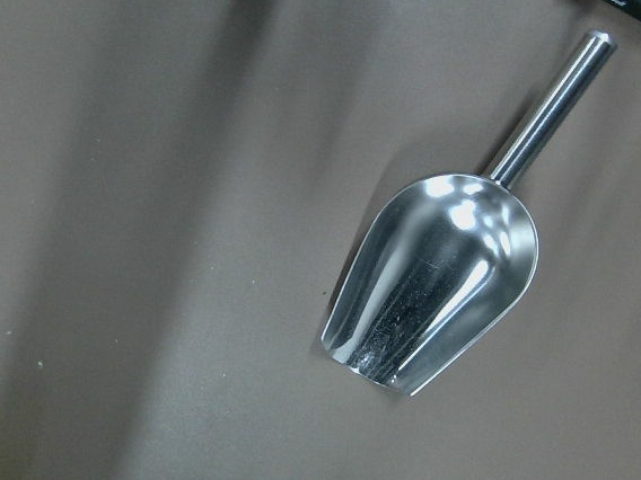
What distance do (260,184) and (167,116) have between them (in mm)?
68

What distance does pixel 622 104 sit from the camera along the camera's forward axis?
0.333 meters

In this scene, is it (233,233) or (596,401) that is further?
(596,401)

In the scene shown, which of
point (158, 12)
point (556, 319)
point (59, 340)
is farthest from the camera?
point (556, 319)

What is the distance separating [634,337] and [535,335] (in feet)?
0.233

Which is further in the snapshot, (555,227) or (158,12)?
(555,227)

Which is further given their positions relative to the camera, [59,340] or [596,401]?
[596,401]

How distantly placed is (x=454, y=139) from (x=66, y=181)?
0.786 feet

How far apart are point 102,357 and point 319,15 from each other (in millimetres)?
251

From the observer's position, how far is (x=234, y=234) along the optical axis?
0.327 m

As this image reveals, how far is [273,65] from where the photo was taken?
31.5 centimetres

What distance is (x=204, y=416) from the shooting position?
1.117ft

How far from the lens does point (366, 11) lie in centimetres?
31.5

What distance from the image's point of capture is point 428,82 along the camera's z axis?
323 mm

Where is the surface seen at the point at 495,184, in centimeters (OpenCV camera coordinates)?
(9.7, -3.1, 28.7)

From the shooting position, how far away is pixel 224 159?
1.051 ft

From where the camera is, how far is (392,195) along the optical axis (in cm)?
33.1

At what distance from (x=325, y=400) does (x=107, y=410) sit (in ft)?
0.459

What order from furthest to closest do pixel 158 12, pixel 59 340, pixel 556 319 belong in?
pixel 556 319 → pixel 59 340 → pixel 158 12

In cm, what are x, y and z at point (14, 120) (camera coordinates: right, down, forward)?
(-18.0, -7.1, 30.9)

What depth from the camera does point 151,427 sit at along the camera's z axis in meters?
0.339

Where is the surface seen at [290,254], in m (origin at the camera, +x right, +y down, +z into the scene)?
(-0.019, 0.009, 0.331)

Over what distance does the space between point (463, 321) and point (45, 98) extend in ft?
0.926
